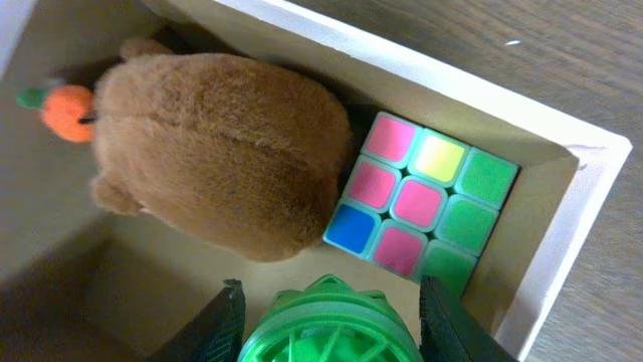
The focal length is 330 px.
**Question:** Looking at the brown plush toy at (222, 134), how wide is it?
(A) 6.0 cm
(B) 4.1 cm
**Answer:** (A)

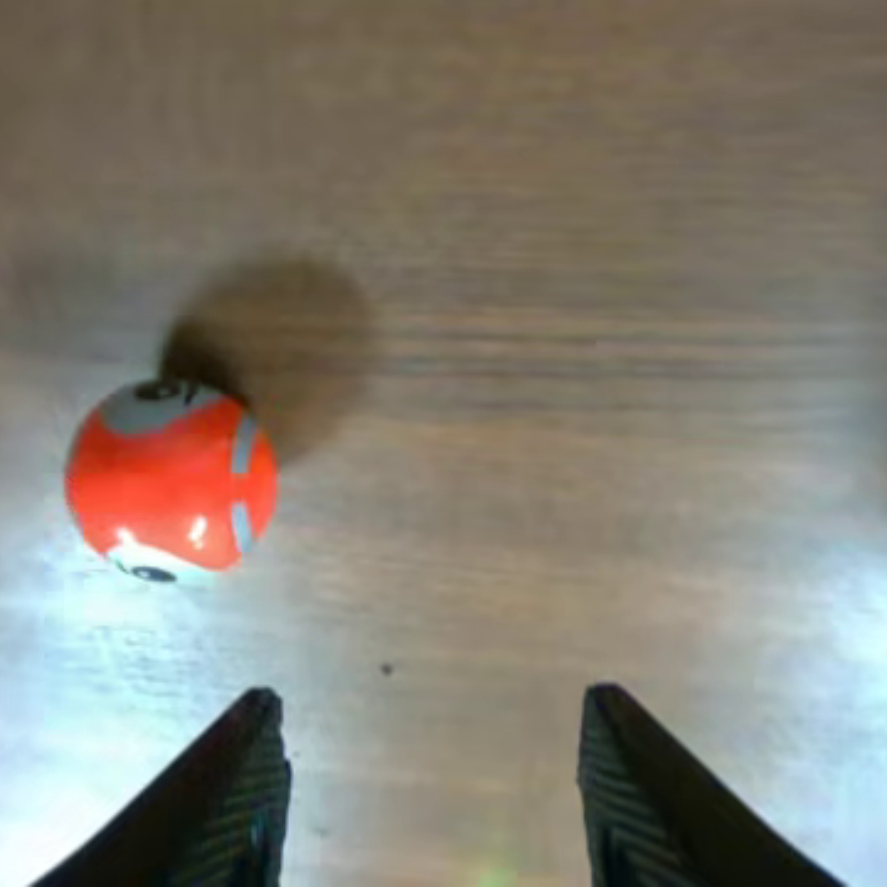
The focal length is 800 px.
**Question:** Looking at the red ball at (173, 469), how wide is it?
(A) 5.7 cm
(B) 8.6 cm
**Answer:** (A)

